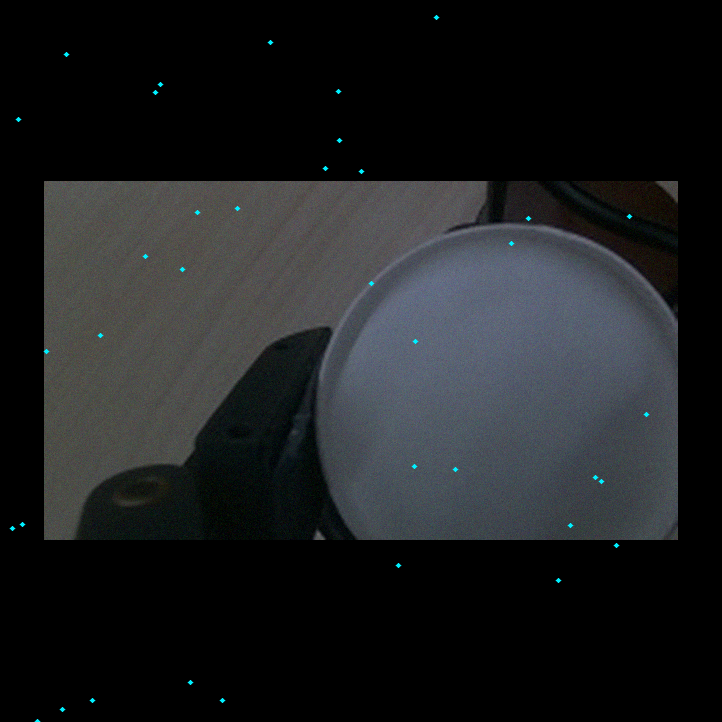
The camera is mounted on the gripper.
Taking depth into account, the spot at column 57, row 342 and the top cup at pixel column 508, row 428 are 26.8 cm apart.
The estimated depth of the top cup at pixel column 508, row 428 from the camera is 8.2 cm.
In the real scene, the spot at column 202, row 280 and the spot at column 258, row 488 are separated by 23.8 cm, point to point.
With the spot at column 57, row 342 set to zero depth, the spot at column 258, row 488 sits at -22.5 cm.
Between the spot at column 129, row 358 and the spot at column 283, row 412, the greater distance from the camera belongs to the spot at column 129, row 358.
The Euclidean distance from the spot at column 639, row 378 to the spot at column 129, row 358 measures 25.5 cm.
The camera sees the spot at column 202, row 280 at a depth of 29.6 cm.
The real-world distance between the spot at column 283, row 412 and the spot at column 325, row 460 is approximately 1.1 cm.
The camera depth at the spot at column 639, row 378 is 7.9 cm.
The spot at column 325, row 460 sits 8.6 cm from the camera.
